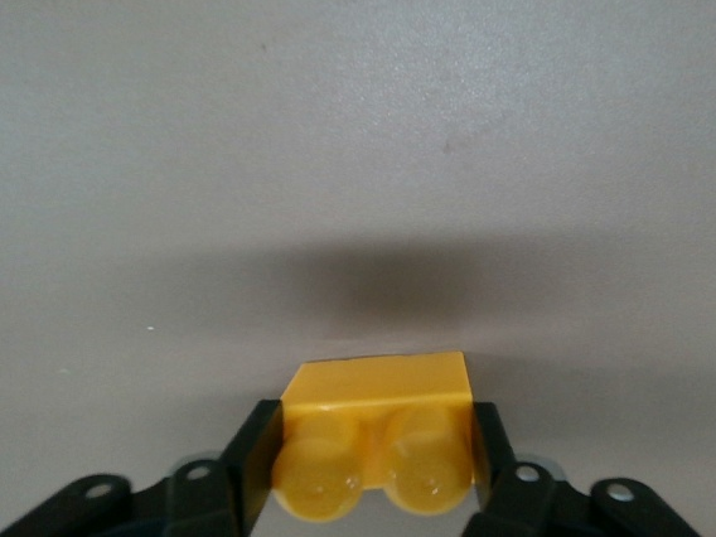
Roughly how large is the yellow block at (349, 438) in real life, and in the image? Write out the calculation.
Physical size ≈ 5.4 cm
Opposite edges: (284, 443), (469, 431)
Apparent size = √((469 − 284)² + (443 − 431)²) = 185 px
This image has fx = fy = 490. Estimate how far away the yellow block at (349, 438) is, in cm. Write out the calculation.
Depth = focal length × physical size / apparent size = 490 × 5.4 / 185 = 14.3 cm
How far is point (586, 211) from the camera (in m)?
0.174
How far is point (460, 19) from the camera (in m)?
0.166
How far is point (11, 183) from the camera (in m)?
0.181
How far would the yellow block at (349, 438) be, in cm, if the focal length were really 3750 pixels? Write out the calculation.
Depth = focal length × physical size / apparent size = 3750 × 5.4 / 185 = 109.5 cm
